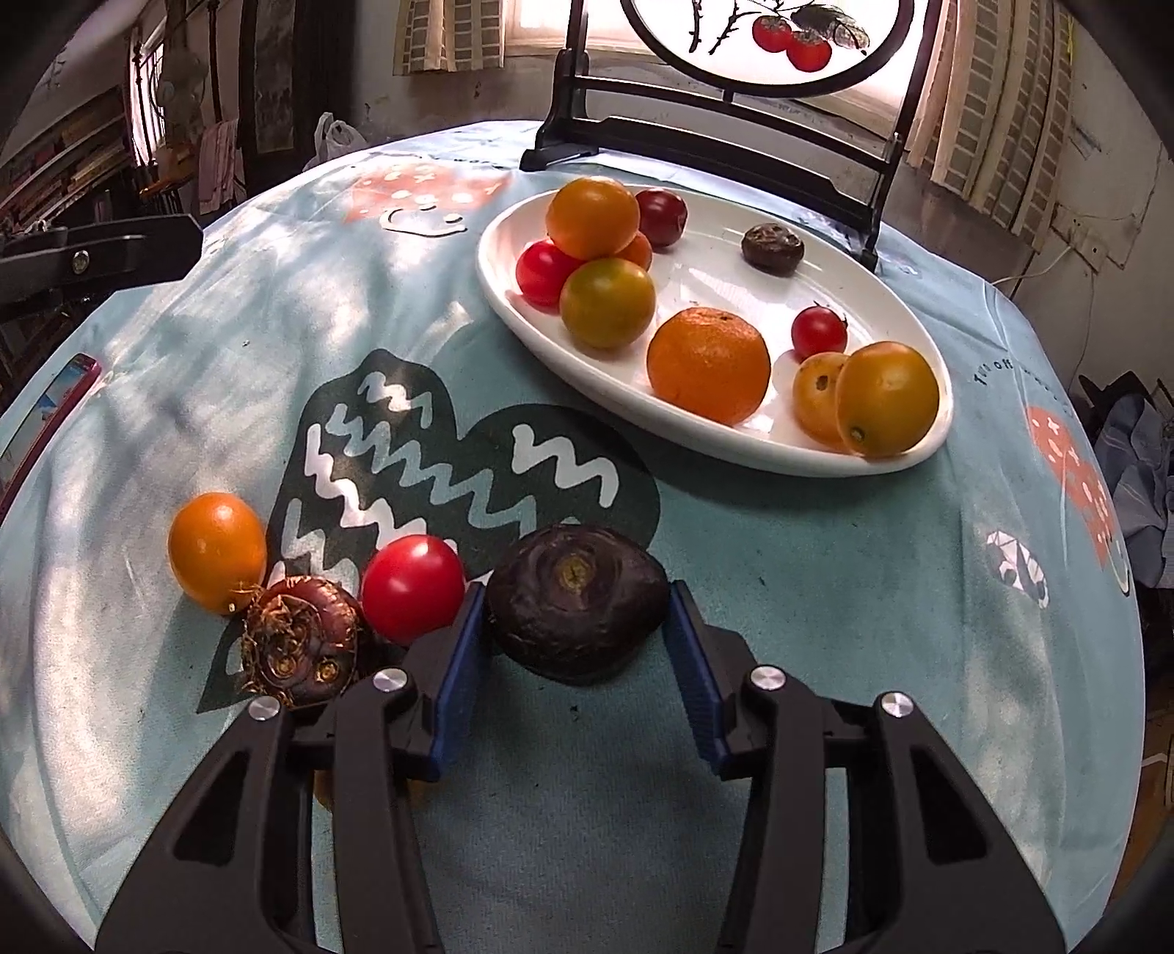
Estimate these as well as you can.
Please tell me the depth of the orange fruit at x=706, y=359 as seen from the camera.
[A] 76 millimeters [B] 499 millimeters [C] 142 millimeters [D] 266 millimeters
C
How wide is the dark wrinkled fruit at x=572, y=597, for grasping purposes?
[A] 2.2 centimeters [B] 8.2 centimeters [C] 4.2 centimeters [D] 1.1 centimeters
C
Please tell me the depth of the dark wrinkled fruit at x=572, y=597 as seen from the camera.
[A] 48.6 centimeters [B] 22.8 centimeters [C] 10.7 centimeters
C
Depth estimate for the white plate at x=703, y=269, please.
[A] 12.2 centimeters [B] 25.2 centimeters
B
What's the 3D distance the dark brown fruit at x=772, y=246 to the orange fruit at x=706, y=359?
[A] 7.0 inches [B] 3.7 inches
A
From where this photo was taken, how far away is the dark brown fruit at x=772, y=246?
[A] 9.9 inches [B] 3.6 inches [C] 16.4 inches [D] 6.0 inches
A
